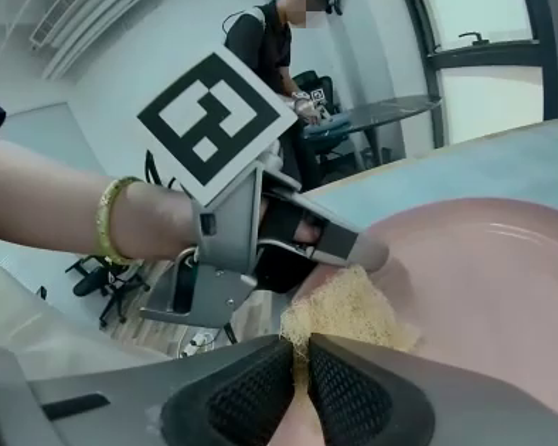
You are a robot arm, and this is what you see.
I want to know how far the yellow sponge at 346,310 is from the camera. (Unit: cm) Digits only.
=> 12.1
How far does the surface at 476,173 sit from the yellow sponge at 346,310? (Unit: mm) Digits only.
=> 261
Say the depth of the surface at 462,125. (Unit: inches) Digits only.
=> 39.6
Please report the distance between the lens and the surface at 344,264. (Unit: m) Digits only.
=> 0.140
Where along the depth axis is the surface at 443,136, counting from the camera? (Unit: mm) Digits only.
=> 1242
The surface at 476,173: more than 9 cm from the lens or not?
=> yes
